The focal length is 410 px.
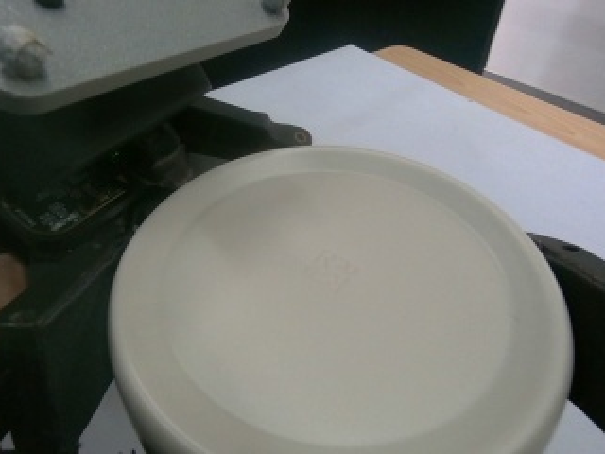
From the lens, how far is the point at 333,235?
81 mm

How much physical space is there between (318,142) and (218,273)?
13.33 inches

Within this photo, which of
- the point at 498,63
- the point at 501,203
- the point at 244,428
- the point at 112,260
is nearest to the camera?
the point at 244,428

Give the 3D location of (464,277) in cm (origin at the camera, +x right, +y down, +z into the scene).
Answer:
(2.9, 0.9, 7.5)

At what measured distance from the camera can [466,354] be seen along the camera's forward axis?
0.065 metres

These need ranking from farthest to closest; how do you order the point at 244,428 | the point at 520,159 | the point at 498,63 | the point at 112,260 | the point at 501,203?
the point at 498,63, the point at 520,159, the point at 501,203, the point at 112,260, the point at 244,428

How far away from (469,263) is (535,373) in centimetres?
2.1

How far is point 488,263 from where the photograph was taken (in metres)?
0.077

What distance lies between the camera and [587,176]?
35.6cm

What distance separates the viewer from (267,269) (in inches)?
2.96

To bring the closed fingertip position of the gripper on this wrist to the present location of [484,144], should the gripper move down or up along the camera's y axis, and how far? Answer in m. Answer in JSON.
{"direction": "up", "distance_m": 0.084}

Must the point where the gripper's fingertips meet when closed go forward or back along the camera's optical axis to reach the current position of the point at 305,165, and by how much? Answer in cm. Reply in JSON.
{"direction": "back", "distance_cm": 1.9}

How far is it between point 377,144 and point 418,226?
0.326 metres

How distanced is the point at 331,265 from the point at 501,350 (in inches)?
1.20

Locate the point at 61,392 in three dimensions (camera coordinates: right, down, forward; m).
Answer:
(-0.038, 0.026, 0.062)

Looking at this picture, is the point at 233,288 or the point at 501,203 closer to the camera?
the point at 233,288

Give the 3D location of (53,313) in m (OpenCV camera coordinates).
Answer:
(-0.038, 0.013, 0.061)

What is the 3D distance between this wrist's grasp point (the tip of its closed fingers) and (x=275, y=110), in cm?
35.5

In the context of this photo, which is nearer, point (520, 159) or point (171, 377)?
point (171, 377)

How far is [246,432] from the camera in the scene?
56 mm

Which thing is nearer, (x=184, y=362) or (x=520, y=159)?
(x=184, y=362)

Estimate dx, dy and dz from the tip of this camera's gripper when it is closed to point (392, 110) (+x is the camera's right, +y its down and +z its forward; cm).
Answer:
(9.1, -13.0, 32.8)

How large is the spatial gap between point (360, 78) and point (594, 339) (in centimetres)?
46.7

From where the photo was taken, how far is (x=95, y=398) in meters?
0.071

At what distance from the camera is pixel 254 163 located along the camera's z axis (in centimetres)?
9.3

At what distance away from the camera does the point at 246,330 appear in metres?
0.067
